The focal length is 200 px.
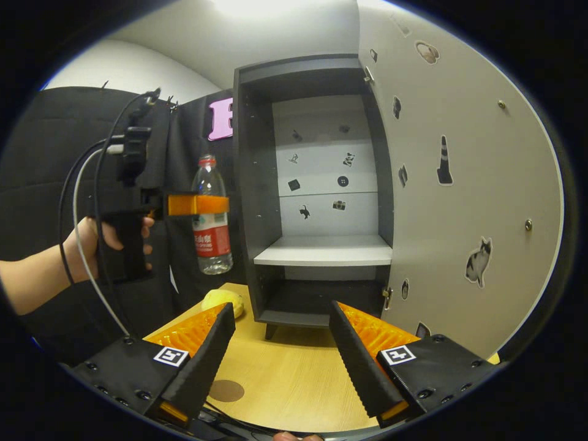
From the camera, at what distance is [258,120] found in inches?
21.01

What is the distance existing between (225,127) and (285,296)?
3.159ft

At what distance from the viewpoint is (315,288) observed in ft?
2.12

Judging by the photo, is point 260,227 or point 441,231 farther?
point 260,227

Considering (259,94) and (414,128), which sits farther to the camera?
(259,94)

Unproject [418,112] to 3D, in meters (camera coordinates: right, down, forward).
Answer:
(0.177, -0.171, 0.192)

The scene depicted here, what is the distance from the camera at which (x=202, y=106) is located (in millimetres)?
896

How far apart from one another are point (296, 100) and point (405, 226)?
0.67 m

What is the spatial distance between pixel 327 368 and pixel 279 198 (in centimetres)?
63.4

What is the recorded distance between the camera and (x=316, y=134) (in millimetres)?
672

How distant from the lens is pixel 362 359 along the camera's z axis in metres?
0.07

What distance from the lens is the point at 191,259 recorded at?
859 millimetres

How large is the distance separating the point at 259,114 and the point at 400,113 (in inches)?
17.51

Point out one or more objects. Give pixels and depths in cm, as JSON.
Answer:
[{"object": "table", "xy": [286, 373], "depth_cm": 35.6}, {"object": "open cabinet", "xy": [317, 184], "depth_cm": 69.3}]

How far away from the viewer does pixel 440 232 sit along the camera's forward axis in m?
0.19

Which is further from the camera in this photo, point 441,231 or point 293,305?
point 293,305

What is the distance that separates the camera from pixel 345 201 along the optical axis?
0.69 m

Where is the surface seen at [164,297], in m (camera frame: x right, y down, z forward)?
(-0.718, 0.487, 0.844)
